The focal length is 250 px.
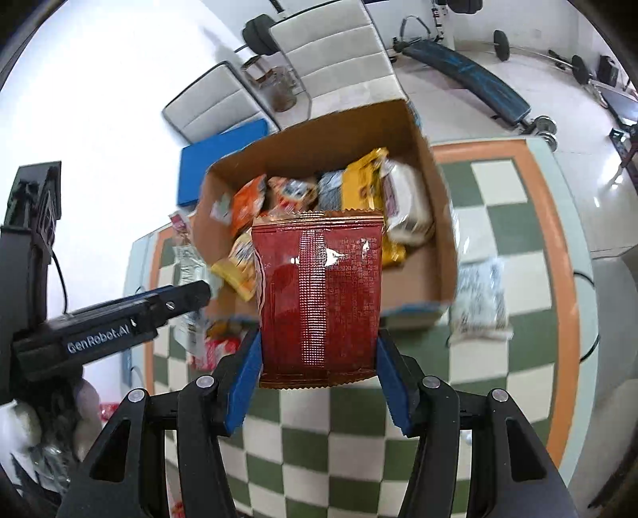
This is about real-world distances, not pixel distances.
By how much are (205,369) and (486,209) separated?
1.686 ft

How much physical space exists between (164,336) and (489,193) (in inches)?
26.17

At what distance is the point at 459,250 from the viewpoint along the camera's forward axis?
26.6 centimetres

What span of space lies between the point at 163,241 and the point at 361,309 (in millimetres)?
630

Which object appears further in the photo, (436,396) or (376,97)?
(376,97)

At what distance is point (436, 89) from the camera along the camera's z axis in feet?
3.565

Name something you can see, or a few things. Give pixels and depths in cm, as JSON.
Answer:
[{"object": "white printed packet", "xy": [479, 303], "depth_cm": 22.8}, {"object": "glossy dark-red packet", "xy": [319, 299], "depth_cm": 10.5}]

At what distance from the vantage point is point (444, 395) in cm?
6.4

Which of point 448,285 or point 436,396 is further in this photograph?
point 448,285

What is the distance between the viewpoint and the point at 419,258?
28.0 centimetres

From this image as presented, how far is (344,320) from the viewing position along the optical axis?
4.17 inches

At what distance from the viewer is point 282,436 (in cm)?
30.1

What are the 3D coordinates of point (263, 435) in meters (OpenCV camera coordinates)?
(-0.083, 0.257, 0.314)

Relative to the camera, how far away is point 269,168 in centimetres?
36.1

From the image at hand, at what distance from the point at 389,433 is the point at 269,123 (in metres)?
1.028

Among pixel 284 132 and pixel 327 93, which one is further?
pixel 327 93

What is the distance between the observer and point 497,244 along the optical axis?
246mm

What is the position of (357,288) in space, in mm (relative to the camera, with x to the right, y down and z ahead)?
(18, 8, 105)
